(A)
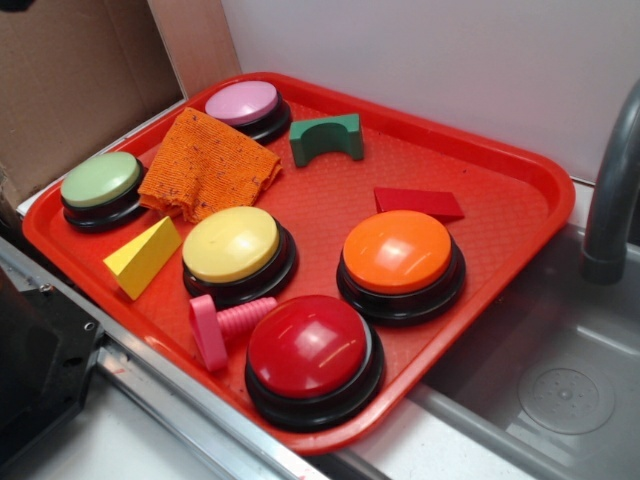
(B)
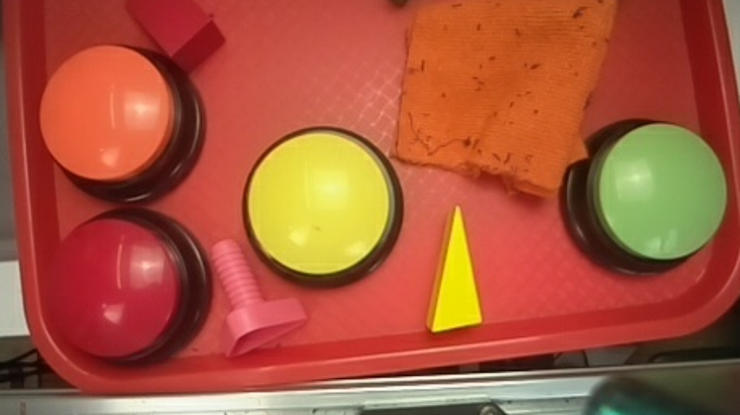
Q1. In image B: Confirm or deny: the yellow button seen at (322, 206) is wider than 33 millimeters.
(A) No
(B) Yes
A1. B

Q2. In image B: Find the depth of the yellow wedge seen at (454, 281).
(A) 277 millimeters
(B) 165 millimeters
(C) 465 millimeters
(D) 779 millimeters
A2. A

